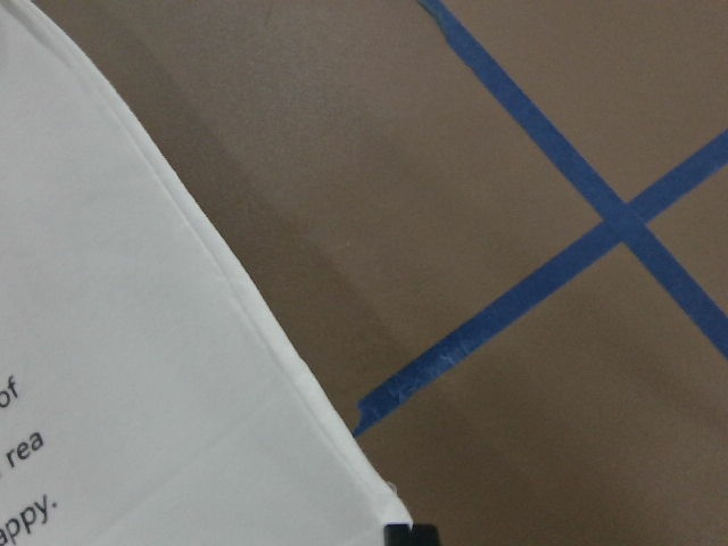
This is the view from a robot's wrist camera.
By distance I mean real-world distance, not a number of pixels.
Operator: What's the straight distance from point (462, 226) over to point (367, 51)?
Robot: 3.4 inches
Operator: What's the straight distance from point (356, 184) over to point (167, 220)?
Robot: 2.9 inches
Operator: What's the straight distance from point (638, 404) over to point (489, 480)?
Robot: 2.3 inches
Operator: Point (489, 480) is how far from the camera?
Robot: 7.2 inches
